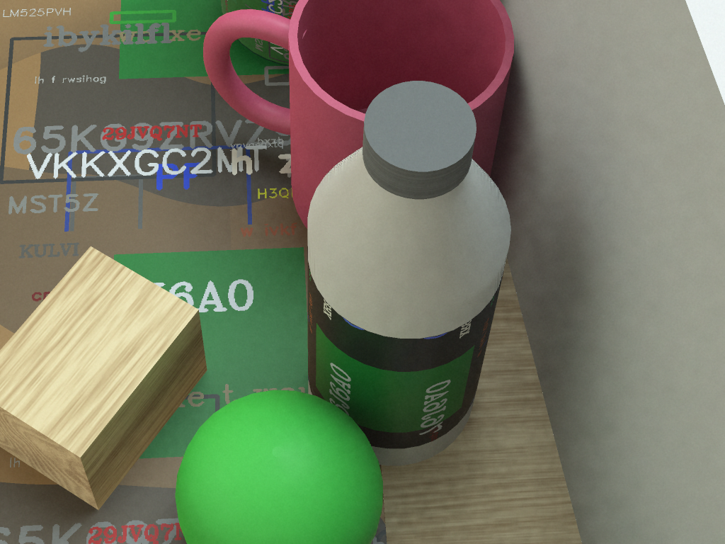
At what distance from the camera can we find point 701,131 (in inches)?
12.83

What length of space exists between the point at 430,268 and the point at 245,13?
15.1 centimetres

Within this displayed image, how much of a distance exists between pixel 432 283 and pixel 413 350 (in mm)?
32

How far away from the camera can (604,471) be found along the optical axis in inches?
17.63

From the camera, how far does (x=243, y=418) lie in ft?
1.45

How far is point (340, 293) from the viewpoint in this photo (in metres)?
0.41

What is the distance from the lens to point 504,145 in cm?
52.6

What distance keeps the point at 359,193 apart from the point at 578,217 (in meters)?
0.08

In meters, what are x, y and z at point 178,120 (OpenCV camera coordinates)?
(-0.074, -0.061, 0.575)

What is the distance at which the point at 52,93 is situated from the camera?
580mm

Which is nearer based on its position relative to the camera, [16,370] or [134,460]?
[16,370]

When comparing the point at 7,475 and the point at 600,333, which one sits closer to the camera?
the point at 600,333

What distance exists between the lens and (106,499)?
0.49m

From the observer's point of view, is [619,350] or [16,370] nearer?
[619,350]

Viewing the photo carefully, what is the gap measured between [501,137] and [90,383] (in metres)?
0.18

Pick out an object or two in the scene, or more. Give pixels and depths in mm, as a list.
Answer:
- block (97, 375): 466 mm
- ball (279, 474): 428 mm

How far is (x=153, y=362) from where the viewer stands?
46.9 centimetres

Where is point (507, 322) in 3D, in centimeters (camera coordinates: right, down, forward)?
(5.4, 1.9, 53.2)
